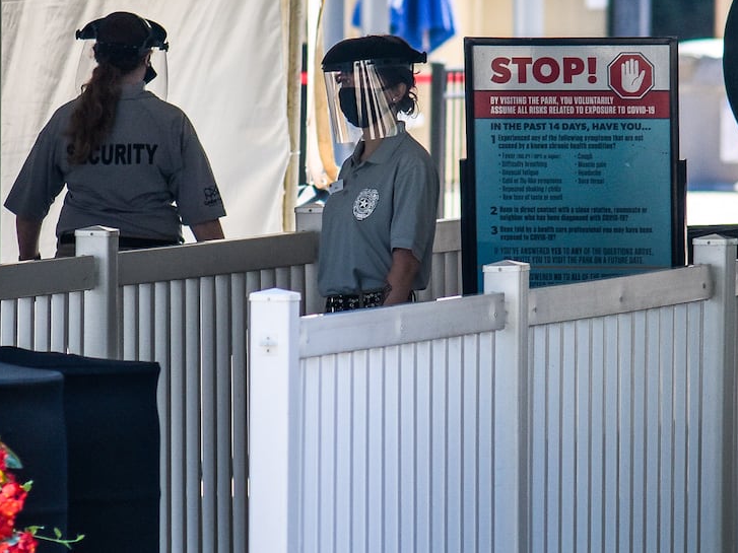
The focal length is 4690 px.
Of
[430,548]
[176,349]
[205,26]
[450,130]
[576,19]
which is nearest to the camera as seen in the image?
[430,548]

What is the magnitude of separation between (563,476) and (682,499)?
92cm

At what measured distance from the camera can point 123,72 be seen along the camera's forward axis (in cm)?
1766

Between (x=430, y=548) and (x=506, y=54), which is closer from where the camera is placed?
(x=430, y=548)

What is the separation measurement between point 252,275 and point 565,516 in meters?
3.18

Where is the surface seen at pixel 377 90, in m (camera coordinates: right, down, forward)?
(0.03, -0.60, 15.24)

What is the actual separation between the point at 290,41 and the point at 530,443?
398 inches

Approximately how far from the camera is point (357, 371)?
11.6m

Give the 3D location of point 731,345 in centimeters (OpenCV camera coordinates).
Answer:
(108, 21, 1395)

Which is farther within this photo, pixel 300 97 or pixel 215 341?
pixel 300 97

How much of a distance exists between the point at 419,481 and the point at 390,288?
3.12 m

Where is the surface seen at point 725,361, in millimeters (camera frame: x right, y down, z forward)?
(1058, 253, 13906)

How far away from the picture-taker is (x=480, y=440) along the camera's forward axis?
1247 centimetres

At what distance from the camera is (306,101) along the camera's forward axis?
77.5ft

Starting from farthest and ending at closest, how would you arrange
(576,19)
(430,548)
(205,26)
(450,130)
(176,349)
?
(576,19), (450,130), (205,26), (176,349), (430,548)

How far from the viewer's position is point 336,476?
11.5 m

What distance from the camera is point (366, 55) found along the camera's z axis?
15199mm

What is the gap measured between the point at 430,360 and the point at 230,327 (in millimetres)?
3618

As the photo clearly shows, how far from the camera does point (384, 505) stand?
38.8 feet

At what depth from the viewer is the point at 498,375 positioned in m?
12.6

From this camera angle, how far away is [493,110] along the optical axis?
1575 cm

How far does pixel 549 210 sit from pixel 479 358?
3160 millimetres

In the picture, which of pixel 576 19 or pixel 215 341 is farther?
pixel 576 19
